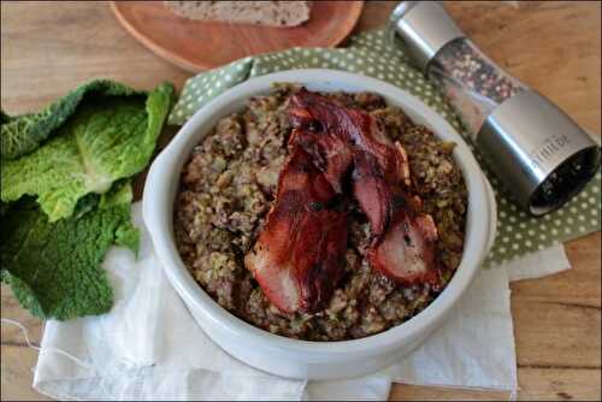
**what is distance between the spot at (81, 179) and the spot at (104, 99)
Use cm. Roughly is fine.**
6 cm

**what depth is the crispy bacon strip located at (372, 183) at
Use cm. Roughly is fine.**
64 cm

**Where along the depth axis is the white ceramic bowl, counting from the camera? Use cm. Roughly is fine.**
63 cm

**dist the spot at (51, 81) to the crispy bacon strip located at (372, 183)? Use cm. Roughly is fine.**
29 cm

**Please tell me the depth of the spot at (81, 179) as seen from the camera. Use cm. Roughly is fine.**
75 cm

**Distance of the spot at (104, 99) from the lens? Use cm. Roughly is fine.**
78 cm

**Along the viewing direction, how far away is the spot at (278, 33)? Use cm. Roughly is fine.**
85 cm

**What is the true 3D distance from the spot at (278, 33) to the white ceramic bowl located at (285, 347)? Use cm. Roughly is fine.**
30 cm

